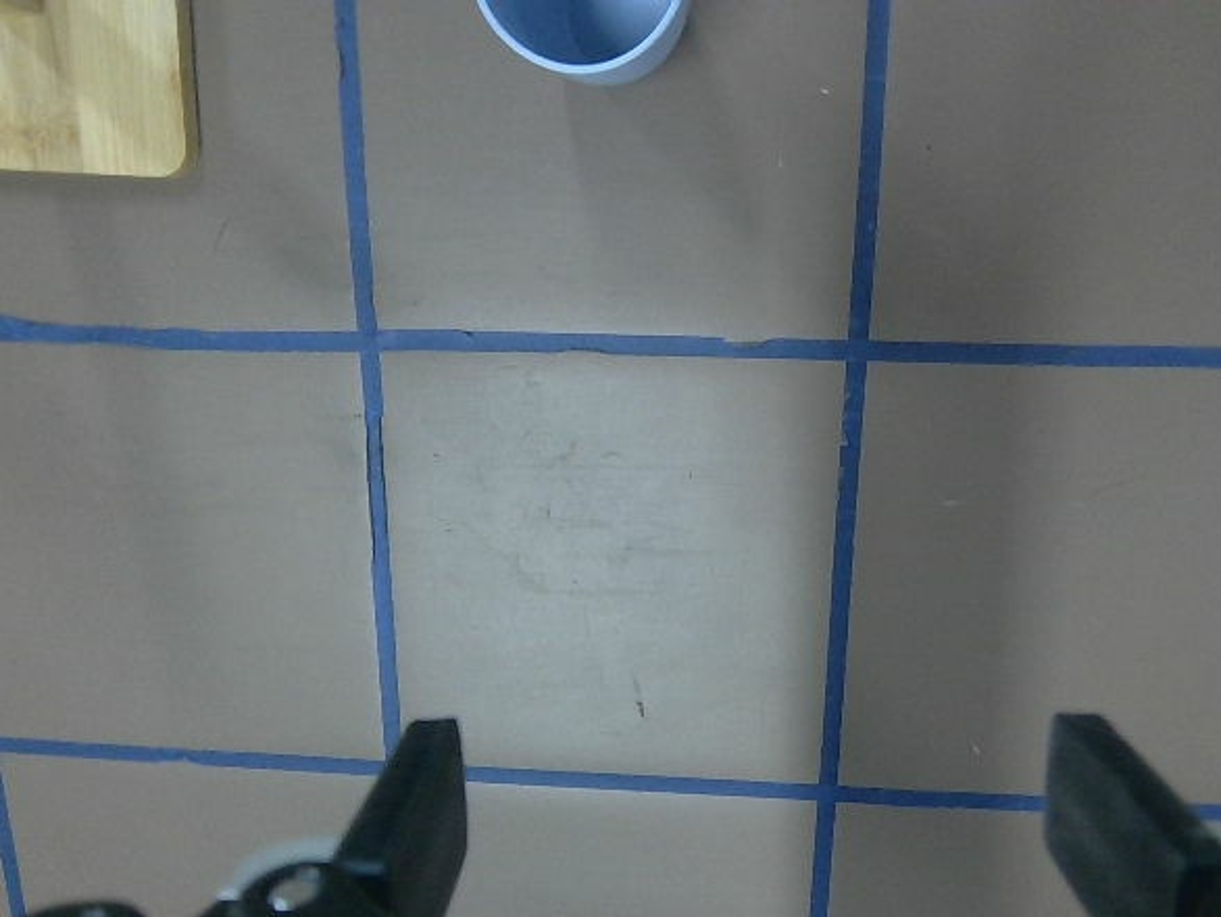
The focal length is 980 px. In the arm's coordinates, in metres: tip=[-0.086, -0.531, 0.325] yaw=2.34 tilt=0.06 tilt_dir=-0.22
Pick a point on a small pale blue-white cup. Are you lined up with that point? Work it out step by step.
Small pale blue-white cup: pixel (571, 40)
Going straight down, the gripper lands at: (756, 416)
Offset right in the picture ~ -0.081 m
Offset up in the picture ~ 0.171 m
Picture right, in the arm's axes = (cos(yaw), sin(yaw)) = (cos(2.34), sin(2.34)) = (-0.696, 0.718)
Picture up, in the arm's axes = (-sin(yaw), cos(yaw)) = (-0.718, -0.696)
Move = offset right * picture right + offset up * picture up = -0.081 * (-0.696, 0.718) + 0.171 * (-0.718, -0.696) = (-0.066, -0.177) m
Goal = tip + move = (-0.086, -0.531) + (-0.066, -0.177) = (-0.152, -0.708) m
Distance to move = sqrt((-0.066)**2 + (-0.177)**2) = 0.189 m
Lined up (within 0.02 m)? 0.189 >= 0.02, so no
